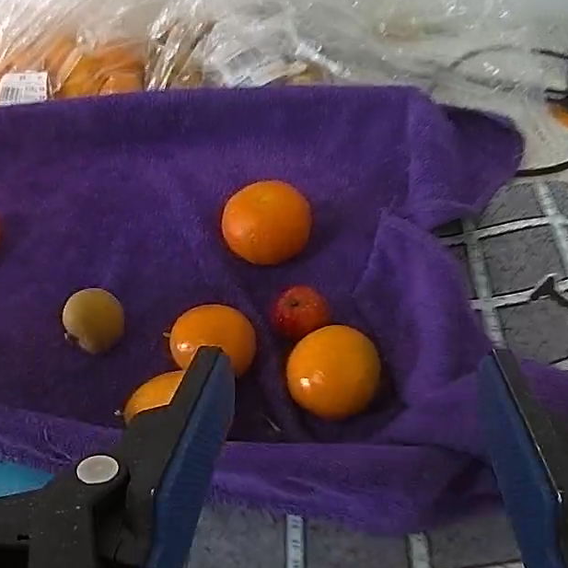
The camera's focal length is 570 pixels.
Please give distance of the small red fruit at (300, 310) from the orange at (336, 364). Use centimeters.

3.4 cm

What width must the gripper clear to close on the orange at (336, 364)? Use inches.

1.3 in

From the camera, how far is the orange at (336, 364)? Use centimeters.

19.5 cm

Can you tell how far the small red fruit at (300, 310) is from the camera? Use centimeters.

22.2 cm

